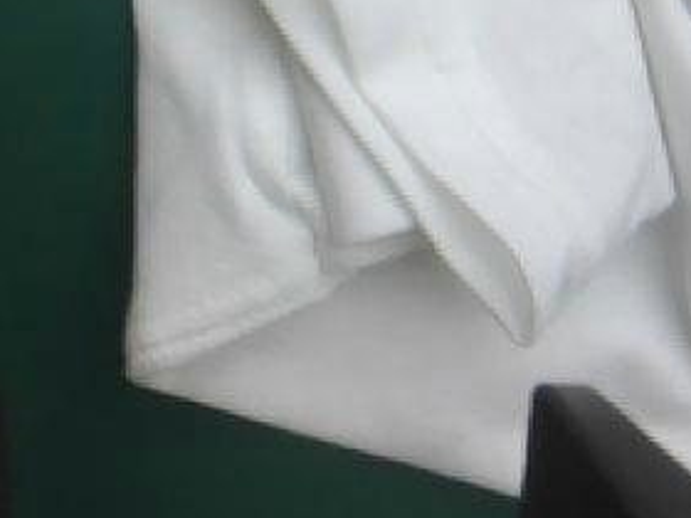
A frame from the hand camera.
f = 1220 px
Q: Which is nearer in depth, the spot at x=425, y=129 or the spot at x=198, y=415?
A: The spot at x=425, y=129.
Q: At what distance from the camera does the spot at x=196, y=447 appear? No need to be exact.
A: 9in.
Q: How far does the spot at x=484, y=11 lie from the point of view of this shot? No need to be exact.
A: 8in.
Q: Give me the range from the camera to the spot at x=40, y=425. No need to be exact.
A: 9in.
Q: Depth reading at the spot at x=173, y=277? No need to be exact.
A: 8in.
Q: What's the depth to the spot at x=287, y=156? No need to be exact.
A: 8in.
